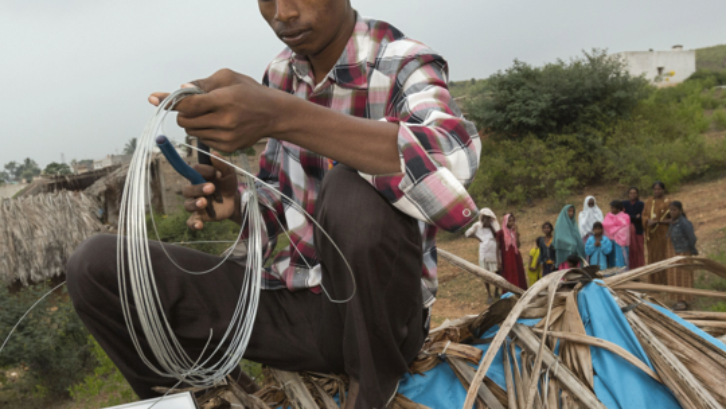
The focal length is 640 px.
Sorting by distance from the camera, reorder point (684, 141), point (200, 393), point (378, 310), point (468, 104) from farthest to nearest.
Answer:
point (468, 104)
point (684, 141)
point (200, 393)
point (378, 310)

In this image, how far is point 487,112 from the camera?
1923cm

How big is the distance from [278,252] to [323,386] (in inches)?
18.6

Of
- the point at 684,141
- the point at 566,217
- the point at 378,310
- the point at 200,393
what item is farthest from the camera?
the point at 684,141

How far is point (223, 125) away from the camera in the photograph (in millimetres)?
1403

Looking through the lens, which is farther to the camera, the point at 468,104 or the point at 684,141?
the point at 468,104

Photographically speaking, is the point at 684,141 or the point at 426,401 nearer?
the point at 426,401

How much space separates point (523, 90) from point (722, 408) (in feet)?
58.7

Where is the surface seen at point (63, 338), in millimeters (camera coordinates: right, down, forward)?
(-3465, 1548, 7335)

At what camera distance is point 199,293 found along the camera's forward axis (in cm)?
193

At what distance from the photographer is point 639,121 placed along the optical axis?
18011 millimetres

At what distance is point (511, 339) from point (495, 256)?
7.06 m

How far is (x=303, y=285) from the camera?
1.93m

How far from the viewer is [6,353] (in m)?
7.20

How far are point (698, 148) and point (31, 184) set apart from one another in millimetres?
17641

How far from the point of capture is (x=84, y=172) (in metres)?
19.7

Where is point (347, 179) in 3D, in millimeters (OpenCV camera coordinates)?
(-39, -61, 1574)

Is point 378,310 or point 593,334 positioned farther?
point 593,334

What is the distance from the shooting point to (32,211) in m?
14.1

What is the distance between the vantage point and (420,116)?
167 cm

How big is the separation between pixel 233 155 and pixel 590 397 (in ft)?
4.21

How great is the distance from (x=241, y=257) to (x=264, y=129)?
2.25 feet

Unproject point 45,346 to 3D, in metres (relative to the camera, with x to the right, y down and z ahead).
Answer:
(-3.48, 1.55, 6.92)
